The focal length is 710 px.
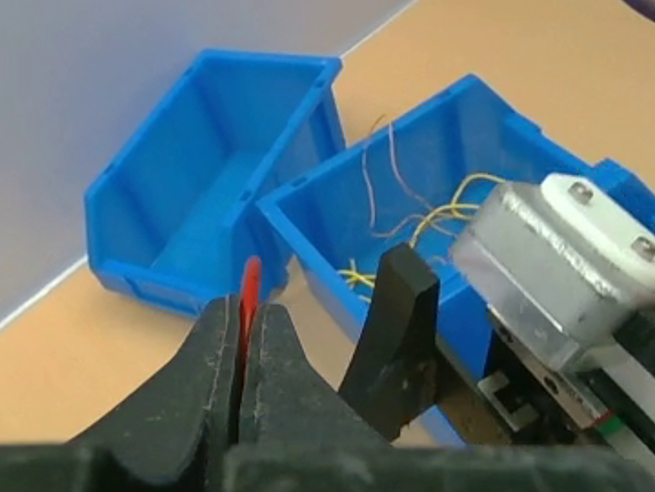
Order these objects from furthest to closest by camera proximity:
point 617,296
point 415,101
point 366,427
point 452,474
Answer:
1. point 415,101
2. point 617,296
3. point 366,427
4. point 452,474

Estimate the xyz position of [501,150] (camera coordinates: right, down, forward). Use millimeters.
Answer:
(149, -83, 626)

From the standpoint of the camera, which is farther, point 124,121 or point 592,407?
point 124,121

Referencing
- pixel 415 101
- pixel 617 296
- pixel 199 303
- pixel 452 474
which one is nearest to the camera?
pixel 452 474

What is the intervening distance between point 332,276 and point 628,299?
0.324 metres

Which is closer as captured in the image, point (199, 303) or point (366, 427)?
point (366, 427)

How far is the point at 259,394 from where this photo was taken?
93 millimetres

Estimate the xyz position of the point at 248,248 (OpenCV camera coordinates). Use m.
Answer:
(-0.061, 0.002, 0.547)

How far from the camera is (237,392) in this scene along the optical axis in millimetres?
96

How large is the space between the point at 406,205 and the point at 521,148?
0.106 meters

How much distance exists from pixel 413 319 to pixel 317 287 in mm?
324

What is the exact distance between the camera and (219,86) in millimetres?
690

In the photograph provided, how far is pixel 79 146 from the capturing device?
637 millimetres

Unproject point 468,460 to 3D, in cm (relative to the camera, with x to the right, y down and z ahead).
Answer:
(0.7, 1.0, 3.5)

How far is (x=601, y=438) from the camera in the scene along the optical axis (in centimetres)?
19.5

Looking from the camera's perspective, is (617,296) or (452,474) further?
(617,296)

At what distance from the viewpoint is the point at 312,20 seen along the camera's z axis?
30.34 inches

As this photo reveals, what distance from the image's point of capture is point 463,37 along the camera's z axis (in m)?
0.792

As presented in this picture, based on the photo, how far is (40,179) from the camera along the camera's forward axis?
625 mm

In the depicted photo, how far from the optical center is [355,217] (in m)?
0.581

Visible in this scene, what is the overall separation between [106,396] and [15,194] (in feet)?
0.649

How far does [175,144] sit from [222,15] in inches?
5.44

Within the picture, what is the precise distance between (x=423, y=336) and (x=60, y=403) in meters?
0.436
